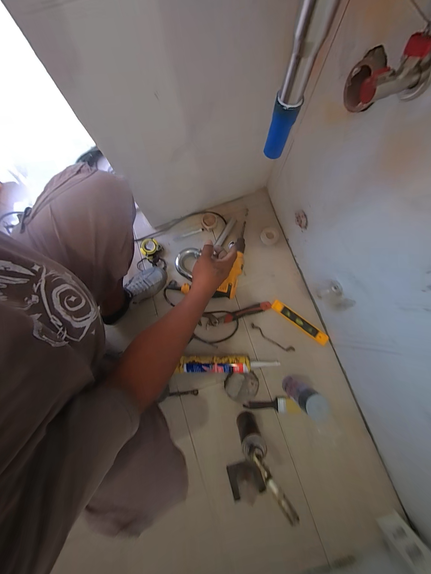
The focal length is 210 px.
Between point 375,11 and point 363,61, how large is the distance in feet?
0.17

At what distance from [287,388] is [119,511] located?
51.9cm

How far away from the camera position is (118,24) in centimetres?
30.8

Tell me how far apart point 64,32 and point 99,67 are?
0.164ft

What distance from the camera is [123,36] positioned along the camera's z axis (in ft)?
1.05

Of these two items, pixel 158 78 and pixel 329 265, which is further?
pixel 329 265

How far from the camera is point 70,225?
1.336ft

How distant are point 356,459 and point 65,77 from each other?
4.262 ft

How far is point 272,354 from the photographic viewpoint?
2.366ft

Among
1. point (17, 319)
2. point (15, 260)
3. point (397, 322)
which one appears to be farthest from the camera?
point (397, 322)

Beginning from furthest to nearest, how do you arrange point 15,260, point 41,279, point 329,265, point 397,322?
point 329,265
point 397,322
point 41,279
point 15,260

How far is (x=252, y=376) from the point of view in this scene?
28.17 inches

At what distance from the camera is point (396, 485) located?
2.099 feet

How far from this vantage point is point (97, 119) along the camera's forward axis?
1.331 feet

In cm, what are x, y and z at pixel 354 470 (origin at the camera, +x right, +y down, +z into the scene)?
(49.2, 64.9, 73.6)

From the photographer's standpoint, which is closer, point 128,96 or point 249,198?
point 128,96

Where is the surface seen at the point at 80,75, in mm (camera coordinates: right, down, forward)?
(-219, -345, 342)

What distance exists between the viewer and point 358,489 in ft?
2.29

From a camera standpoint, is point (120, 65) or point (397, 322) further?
point (397, 322)

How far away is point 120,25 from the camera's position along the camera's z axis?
31.0 centimetres

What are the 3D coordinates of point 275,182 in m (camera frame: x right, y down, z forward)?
(0.214, -0.368, 0.741)

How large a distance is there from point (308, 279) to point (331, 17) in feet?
2.09

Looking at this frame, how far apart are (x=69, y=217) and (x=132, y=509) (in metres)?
0.52
